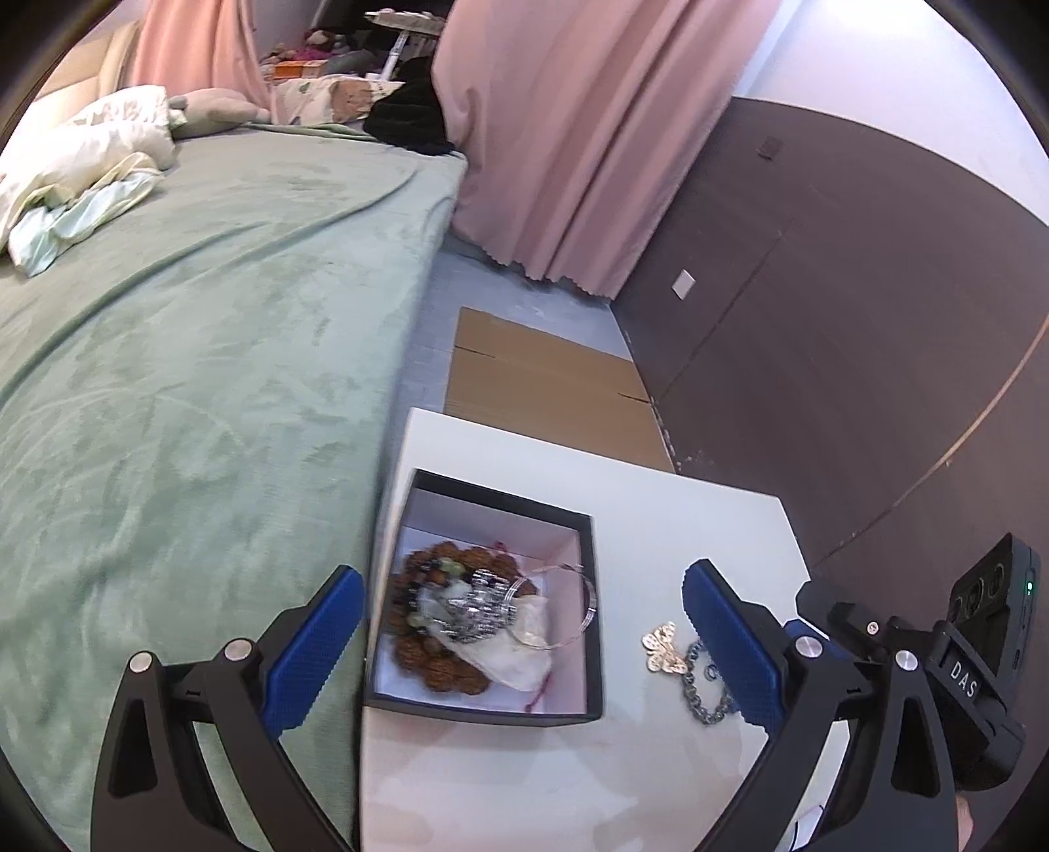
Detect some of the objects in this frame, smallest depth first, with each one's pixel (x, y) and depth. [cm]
1. silver chain jewelry: [487, 608]; 19.9 cm
2. black open box: [436, 509]; 21.9 cm
3. silver chain jewelry: [726, 705]; 23.1 cm
4. gold butterfly: [659, 645]; 25.5 cm
5. flattened brown cardboard: [505, 375]; 113.9 cm

